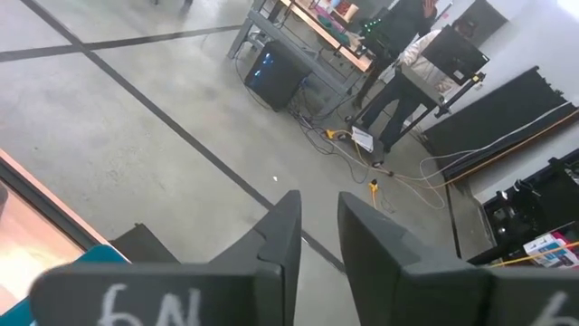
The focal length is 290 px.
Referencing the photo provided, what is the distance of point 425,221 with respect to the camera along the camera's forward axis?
10.739 ft

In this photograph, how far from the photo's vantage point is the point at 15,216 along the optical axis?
0.485 meters

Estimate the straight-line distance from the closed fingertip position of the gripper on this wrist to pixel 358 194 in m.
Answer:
2.833

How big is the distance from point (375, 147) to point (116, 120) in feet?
8.573

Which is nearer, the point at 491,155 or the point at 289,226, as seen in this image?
the point at 289,226

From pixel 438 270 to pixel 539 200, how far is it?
93.66 inches

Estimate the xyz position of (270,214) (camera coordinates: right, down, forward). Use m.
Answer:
(-0.006, 0.016, 0.089)

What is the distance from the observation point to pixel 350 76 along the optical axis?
9.485ft

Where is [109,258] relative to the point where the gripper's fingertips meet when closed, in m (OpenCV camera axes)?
(-0.307, 0.142, 0.372)

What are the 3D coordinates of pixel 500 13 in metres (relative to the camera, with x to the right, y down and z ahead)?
(2.823, -1.970, 3.881)

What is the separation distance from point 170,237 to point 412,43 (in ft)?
10.105

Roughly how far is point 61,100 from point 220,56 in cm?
164.5

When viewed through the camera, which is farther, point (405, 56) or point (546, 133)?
point (546, 133)

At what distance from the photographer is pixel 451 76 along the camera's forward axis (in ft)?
9.362

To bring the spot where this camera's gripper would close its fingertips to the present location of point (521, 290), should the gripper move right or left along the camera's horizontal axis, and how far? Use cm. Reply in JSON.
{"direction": "right", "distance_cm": 1.8}

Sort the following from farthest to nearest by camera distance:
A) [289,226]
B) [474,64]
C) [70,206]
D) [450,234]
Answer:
[450,234] > [474,64] > [70,206] > [289,226]

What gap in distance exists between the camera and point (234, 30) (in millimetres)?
3655

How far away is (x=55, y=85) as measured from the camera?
66.90 inches

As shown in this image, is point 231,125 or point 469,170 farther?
point 469,170

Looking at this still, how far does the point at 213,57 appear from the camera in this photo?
2920mm

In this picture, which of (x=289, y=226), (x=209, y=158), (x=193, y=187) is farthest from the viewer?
(x=209, y=158)

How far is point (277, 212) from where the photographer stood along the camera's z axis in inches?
3.58

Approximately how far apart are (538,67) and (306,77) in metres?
3.252

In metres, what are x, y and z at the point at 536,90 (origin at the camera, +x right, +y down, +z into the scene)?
(3.062, -0.880, 3.609)

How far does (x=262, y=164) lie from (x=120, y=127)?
1.011 metres

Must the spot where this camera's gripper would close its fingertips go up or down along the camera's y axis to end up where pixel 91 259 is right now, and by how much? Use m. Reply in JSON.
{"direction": "down", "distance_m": 0.138}

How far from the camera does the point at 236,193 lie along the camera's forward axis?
1.980 metres
